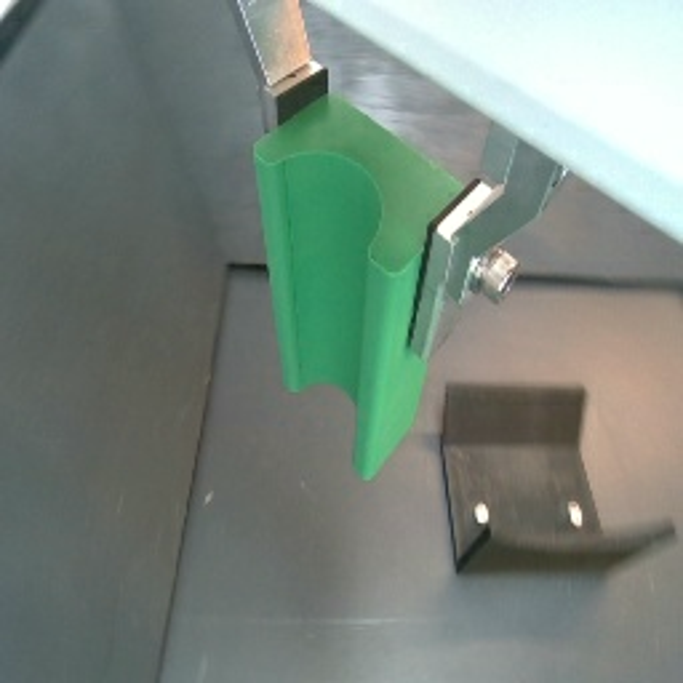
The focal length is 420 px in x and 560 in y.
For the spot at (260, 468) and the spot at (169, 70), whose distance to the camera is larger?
The spot at (169, 70).
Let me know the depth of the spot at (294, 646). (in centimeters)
Around 28.9 cm.
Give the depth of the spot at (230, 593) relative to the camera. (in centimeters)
Roughly 30.3 cm.
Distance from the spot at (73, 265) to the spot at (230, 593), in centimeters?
Around 21.2 cm.
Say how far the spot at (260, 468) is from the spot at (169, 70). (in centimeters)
About 30.2 cm, straight-line.
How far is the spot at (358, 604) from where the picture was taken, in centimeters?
Somewhere near 30.3 cm.
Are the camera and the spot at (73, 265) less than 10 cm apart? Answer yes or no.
no
